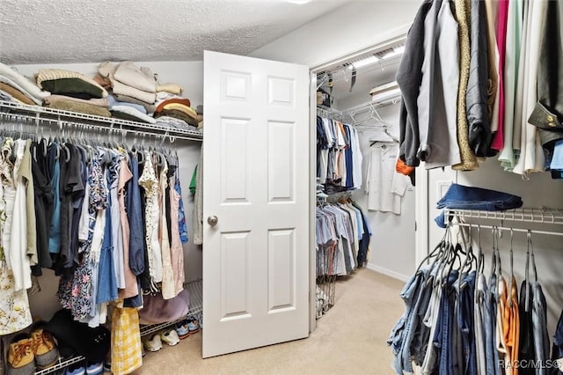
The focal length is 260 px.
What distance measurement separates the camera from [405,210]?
3.17m

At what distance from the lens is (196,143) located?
2262 mm

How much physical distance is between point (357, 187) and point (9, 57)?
9.25ft

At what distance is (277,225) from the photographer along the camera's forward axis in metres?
1.89

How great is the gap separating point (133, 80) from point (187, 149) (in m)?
0.63

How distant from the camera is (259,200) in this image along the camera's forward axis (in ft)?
6.07

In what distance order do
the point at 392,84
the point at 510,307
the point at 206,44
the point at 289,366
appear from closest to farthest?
the point at 510,307 → the point at 289,366 → the point at 206,44 → the point at 392,84

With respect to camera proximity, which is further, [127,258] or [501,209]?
[127,258]

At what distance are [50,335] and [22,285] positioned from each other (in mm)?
514

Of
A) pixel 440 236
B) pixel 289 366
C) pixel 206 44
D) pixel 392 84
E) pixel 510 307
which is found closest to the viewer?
pixel 510 307

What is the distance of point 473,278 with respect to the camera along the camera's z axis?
0.87 m

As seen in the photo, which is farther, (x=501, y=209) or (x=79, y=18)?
(x=79, y=18)

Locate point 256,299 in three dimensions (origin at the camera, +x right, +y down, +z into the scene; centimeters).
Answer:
(-18, 79, 184)

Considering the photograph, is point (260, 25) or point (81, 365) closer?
point (81, 365)

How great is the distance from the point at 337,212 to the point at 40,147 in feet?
7.76

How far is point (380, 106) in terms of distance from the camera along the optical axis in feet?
10.6

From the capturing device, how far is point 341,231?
2.77 metres

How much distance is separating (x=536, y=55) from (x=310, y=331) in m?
2.04

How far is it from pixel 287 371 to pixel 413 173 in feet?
4.57

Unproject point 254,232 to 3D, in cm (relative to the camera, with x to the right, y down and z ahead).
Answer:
(-19, 32, 184)

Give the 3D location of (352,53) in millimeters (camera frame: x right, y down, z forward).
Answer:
(461, -873, 1706)

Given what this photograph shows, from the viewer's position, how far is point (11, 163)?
47.3 inches

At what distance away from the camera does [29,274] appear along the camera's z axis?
1213 millimetres
